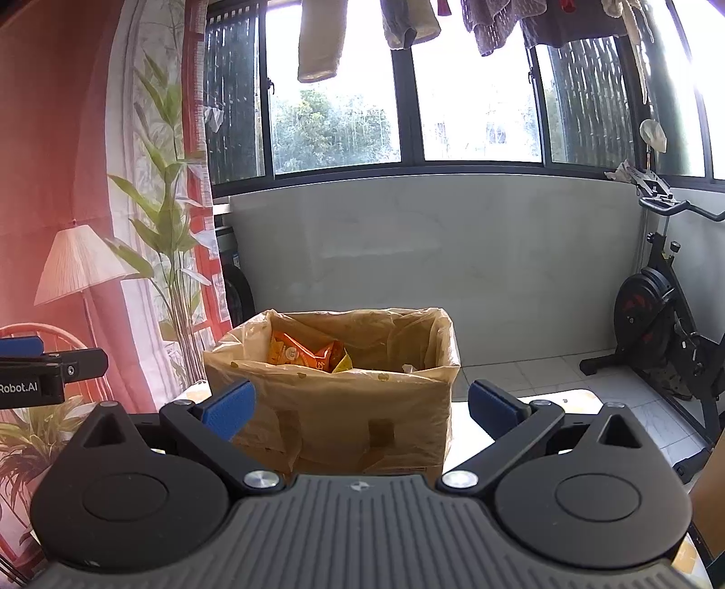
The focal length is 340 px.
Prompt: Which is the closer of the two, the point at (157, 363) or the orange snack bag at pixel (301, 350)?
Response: The orange snack bag at pixel (301, 350).

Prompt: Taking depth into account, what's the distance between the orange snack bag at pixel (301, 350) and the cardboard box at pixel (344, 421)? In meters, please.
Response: 0.14 meters.

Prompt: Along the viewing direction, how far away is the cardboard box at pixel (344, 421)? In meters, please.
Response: 0.35 meters.

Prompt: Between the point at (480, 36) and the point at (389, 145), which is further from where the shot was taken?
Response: The point at (389, 145).

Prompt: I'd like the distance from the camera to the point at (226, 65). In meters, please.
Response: 1.51 meters.

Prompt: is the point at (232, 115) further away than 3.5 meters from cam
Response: No.

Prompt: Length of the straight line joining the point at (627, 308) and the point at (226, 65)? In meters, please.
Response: 2.57 meters.

